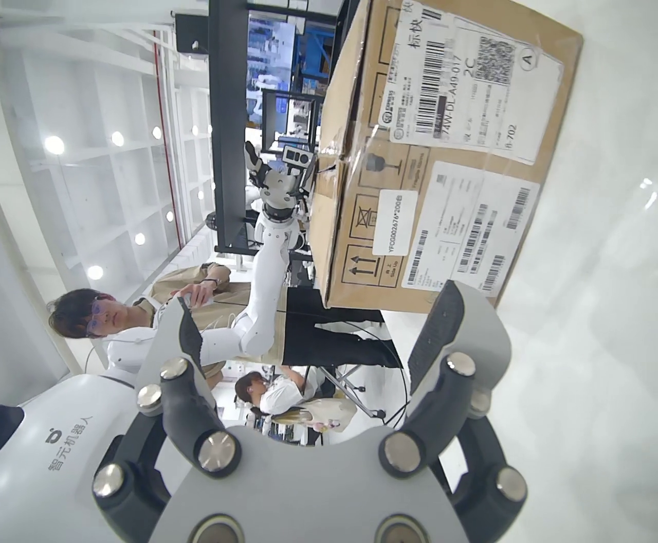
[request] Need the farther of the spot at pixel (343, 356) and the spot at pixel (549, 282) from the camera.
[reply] the spot at pixel (343, 356)
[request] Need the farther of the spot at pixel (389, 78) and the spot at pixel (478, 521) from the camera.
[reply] the spot at pixel (389, 78)
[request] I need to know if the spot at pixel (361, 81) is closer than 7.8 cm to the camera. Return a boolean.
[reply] false
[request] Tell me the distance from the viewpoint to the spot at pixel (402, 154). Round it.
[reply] 17 cm
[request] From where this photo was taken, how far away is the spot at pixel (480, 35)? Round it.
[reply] 15 cm
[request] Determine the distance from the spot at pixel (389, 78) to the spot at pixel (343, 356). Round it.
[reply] 99 cm
